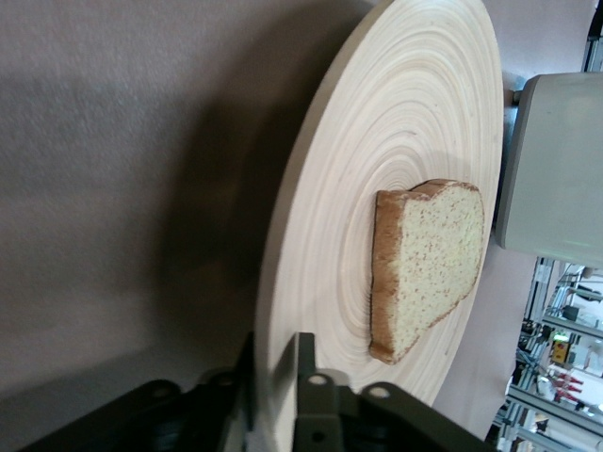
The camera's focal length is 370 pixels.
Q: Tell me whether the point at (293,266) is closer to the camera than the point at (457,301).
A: yes
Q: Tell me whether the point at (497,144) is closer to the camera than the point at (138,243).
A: no
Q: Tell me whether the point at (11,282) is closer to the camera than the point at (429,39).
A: yes
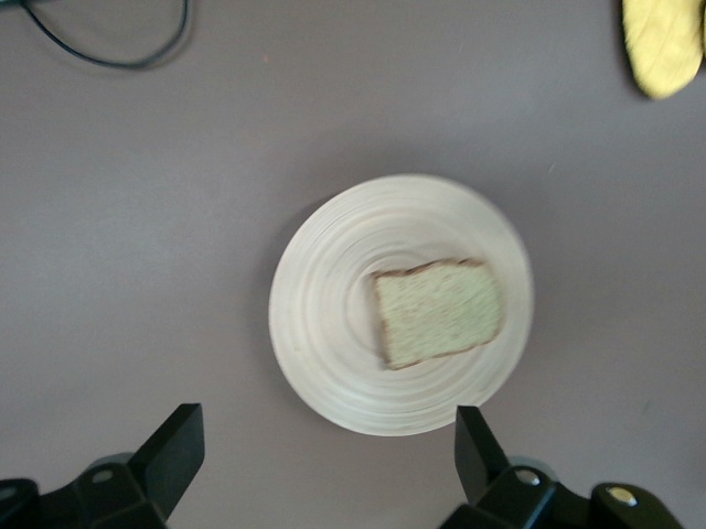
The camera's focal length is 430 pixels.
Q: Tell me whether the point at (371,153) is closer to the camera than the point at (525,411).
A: yes
